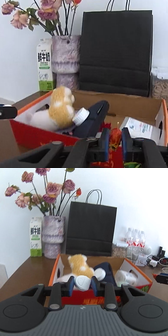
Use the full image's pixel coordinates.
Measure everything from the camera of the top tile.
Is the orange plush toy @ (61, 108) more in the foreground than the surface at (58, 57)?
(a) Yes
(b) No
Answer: (a)
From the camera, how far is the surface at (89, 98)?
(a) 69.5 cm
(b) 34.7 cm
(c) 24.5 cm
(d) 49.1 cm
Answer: (d)
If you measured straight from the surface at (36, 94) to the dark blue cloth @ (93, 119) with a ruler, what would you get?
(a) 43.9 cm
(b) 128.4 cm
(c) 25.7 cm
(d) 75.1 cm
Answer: (a)
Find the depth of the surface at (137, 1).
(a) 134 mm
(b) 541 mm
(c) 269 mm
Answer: (b)
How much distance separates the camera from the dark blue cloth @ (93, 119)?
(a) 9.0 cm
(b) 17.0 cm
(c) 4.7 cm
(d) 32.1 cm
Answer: (d)
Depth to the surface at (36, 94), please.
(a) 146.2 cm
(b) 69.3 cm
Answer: (b)
